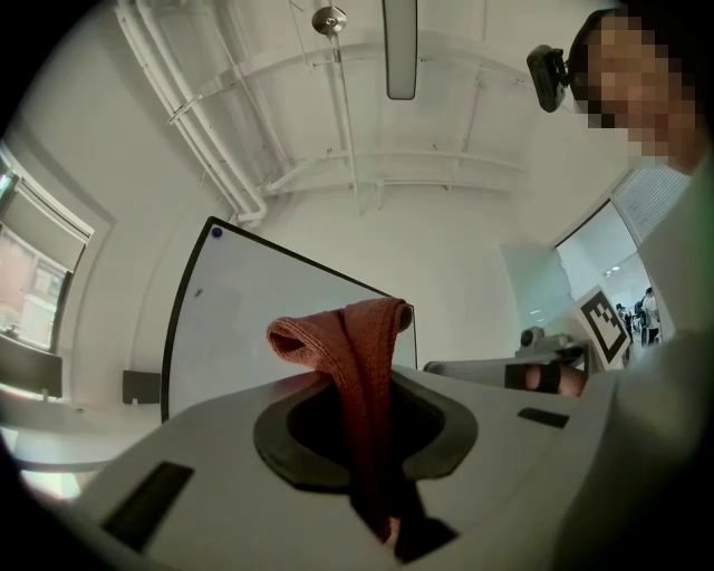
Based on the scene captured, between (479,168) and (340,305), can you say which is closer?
(340,305)

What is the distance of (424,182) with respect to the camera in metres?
1.774

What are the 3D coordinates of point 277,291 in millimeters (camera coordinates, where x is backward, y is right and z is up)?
(-478, -245, -24)

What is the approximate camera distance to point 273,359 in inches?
16.60

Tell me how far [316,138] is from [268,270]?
2052 mm

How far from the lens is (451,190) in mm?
2057

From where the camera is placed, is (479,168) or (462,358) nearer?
(462,358)

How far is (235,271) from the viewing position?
0.398 meters

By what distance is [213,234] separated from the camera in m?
0.363

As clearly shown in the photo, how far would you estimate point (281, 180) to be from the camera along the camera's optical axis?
5.208 feet

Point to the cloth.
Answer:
(355, 369)

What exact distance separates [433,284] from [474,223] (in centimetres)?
107.6

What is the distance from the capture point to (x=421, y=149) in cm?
157.6

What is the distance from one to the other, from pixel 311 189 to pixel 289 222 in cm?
70.9

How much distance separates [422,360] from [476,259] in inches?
48.29

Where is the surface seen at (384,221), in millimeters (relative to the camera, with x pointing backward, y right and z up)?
(-1917, 307, 742)

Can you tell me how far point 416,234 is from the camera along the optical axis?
180.0 centimetres

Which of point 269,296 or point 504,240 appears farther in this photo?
point 504,240
